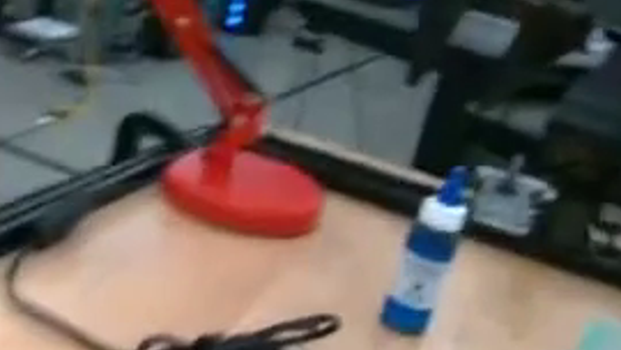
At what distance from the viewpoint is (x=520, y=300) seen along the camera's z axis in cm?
66.9

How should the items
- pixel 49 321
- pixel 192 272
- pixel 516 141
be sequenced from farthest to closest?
pixel 516 141 > pixel 192 272 > pixel 49 321

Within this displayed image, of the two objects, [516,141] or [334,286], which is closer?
[334,286]

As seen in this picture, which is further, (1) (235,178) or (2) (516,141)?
(2) (516,141)

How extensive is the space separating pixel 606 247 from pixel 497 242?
11.5 cm

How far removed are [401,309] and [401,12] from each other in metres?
0.898

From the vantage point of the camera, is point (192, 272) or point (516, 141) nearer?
point (192, 272)

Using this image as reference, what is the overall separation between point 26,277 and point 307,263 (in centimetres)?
23.8

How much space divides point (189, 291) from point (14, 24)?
4.732 meters

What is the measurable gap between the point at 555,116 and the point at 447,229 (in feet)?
0.895

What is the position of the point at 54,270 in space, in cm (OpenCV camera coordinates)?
(-18.0, 6.6, 50.1)

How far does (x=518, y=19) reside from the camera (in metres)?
0.484

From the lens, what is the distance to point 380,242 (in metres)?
0.712

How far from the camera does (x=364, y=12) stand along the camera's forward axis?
4.447 feet

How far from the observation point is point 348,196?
815mm

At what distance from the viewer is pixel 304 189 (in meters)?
0.721

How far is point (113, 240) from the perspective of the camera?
56.9cm

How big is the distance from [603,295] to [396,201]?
220 millimetres

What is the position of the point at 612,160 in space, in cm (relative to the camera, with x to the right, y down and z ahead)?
(27.1, -1.1, 71.4)

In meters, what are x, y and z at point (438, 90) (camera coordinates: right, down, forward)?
(0.199, -0.130, 1.241)

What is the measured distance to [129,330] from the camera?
45.6 cm

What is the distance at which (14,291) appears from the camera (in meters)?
0.454

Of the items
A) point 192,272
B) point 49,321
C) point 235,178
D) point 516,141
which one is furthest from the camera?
point 516,141
